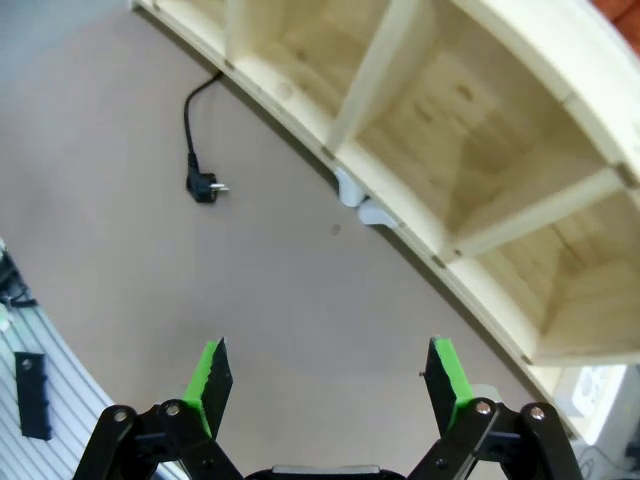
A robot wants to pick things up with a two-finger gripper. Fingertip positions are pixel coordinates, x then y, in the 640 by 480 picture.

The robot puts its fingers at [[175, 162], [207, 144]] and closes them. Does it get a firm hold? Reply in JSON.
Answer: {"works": true}

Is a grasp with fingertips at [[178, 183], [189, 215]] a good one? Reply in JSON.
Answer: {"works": false, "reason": "slips"}

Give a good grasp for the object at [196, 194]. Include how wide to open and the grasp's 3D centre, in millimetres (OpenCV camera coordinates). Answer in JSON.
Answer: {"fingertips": [[179, 159], [202, 150]], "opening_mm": 32, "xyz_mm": [-172, -125, 450]}

